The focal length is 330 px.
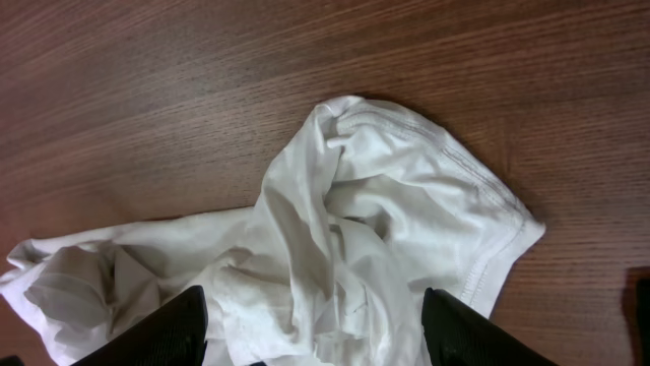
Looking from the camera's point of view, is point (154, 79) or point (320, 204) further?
point (154, 79)

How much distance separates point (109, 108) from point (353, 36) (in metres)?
0.199

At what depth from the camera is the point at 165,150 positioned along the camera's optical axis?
0.248 m

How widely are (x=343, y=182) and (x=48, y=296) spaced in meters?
0.255

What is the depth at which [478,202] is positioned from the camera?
0.173m

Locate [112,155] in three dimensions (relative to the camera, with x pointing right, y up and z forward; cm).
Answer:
(-17.2, 2.2, 26.8)

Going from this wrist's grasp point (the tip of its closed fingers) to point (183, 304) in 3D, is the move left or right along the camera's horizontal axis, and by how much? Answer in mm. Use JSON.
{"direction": "left", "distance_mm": 33}

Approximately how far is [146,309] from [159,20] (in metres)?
0.236

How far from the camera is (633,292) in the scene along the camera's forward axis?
0.565 ft

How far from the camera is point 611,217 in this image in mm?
165

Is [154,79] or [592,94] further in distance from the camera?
[154,79]

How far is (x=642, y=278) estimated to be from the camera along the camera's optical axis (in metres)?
0.169

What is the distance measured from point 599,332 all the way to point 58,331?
37.7cm

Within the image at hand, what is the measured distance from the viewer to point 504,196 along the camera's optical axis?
0.556 feet

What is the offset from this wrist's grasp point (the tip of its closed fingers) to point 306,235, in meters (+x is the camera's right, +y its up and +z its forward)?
(-0.009, 0.005, 0.089)

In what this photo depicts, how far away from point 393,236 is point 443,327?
0.362ft

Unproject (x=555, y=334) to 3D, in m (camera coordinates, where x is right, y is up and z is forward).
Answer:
(0.138, -0.090, 0.193)

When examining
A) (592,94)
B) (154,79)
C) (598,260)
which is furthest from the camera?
(154,79)

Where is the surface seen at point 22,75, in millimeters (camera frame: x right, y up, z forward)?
(-253, 90, 276)

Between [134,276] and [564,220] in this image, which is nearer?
[564,220]

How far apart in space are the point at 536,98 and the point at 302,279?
149 millimetres

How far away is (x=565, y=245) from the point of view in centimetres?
17.6

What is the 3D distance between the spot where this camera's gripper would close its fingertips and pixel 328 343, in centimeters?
13.2

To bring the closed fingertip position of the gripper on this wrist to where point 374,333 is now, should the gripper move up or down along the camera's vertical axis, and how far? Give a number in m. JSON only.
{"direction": "down", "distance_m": 0.054}

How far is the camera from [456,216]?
0.179 metres

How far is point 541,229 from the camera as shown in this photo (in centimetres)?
16.7

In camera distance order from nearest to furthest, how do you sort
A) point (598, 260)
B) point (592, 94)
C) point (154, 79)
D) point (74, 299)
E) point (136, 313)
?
point (592, 94) < point (598, 260) < point (154, 79) < point (74, 299) < point (136, 313)
